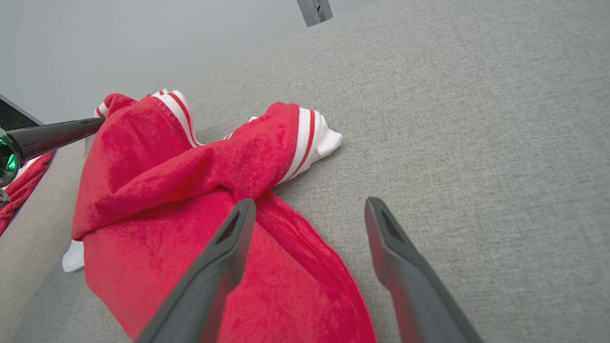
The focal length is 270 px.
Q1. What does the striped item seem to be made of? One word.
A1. Fabric

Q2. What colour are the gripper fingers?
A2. The gripper fingers are dark grey.

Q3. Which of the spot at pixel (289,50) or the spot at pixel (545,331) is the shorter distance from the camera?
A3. the spot at pixel (545,331)

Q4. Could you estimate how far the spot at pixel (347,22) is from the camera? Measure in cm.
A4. 35.7 cm

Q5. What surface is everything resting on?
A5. It is resting on a plain grey surface that looks like fabric.

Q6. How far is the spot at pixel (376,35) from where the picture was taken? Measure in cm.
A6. 30.2 cm

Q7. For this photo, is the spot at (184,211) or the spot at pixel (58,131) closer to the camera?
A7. the spot at (184,211)

